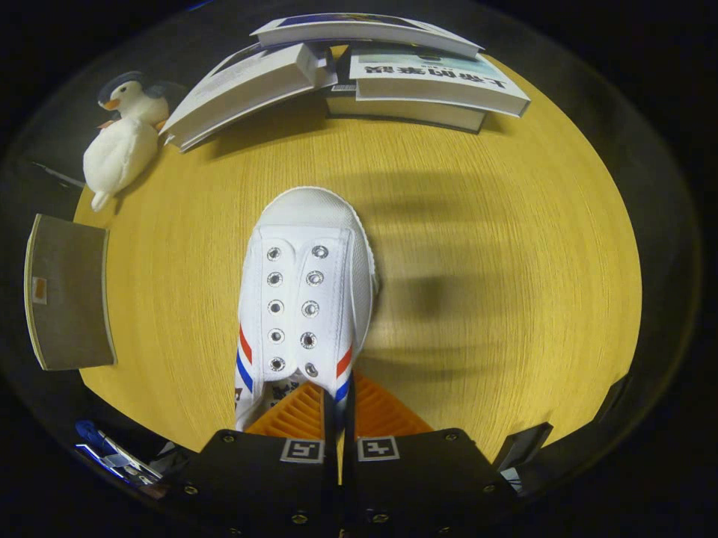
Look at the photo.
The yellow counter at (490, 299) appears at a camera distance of 0.182 m.
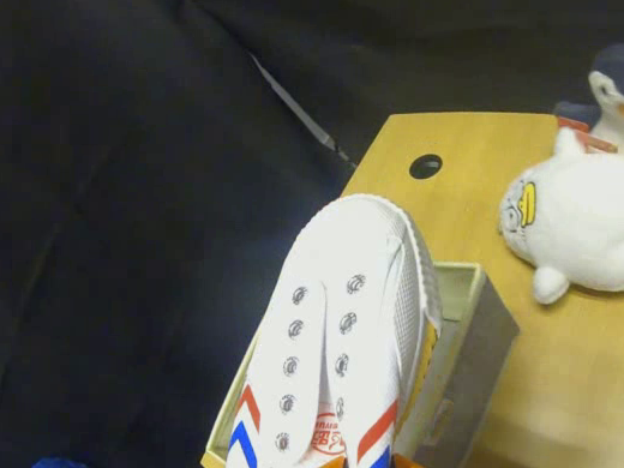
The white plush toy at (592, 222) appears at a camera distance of 0.286 m.
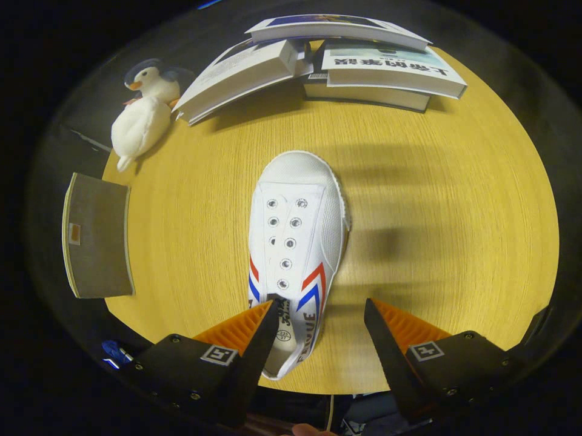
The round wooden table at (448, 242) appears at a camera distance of 0.156 m.
